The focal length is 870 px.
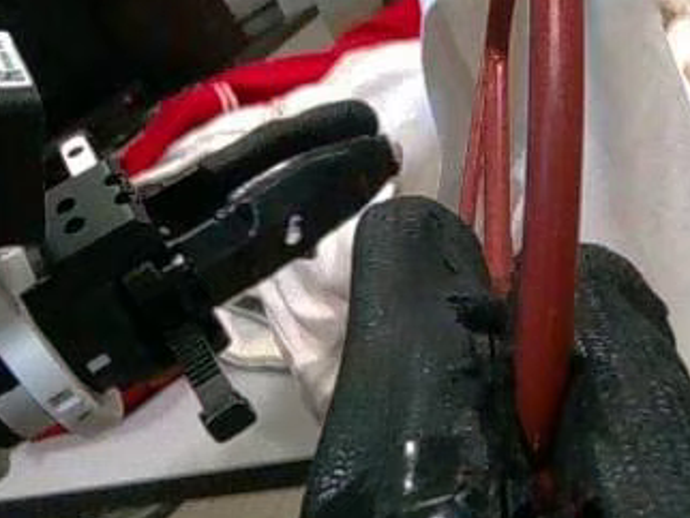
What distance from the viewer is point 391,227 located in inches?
3.41

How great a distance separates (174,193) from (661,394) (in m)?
0.219

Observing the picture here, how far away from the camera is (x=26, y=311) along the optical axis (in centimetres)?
23.1

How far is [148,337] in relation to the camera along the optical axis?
0.250 metres

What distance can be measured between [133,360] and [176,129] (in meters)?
0.329

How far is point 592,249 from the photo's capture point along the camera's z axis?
3.19 inches

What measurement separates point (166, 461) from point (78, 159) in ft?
0.578

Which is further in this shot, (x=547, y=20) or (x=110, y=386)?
(x=110, y=386)

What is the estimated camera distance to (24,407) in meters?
0.250

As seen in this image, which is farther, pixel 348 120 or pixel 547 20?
pixel 348 120

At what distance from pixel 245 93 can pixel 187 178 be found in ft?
1.126

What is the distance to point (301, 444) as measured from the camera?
34.4 cm

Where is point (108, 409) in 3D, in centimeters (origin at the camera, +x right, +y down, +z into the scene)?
(-6.6, 4.2, 25.4)

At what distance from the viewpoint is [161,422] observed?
429 mm

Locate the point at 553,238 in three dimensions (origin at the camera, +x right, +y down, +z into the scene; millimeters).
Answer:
(16, -1, 66)

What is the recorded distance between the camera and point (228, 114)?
536 millimetres

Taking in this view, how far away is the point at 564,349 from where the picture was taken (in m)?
0.065

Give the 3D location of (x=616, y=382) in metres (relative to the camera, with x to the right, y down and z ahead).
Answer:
(0.020, 0.009, 0.062)

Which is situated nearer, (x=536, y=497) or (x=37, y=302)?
(x=536, y=497)

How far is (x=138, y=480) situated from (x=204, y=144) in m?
0.199

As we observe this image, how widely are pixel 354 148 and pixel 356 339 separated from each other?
0.638ft
